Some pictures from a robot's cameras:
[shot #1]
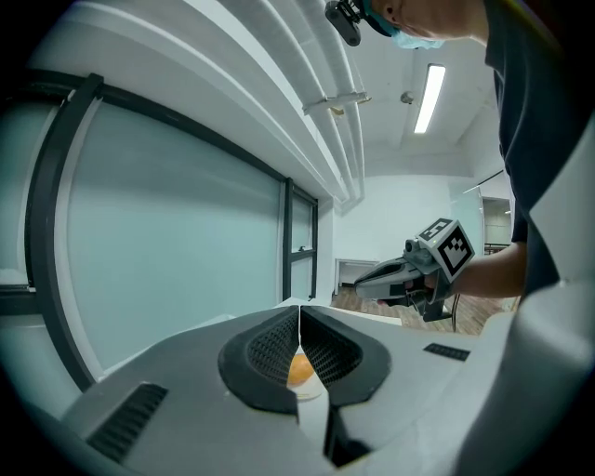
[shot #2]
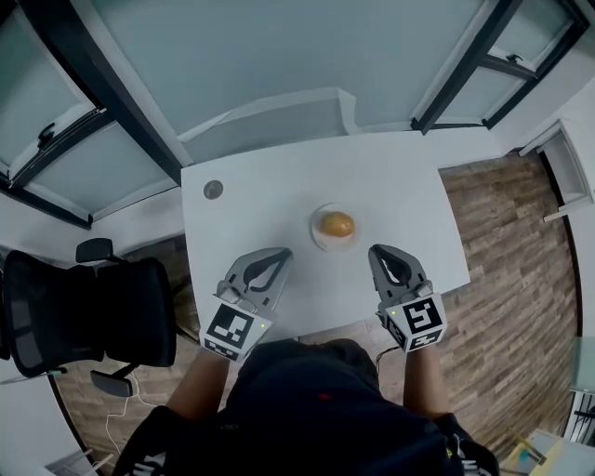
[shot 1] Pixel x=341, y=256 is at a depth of 3.01 meters.
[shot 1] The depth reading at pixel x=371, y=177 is 2.85 meters.
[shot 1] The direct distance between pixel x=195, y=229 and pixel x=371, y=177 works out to 3.37 meters.
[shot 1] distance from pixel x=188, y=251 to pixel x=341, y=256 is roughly 2.83 meters
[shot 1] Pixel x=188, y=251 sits 0.69 meters from the camera.
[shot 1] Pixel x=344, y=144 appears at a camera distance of 2.81 meters.
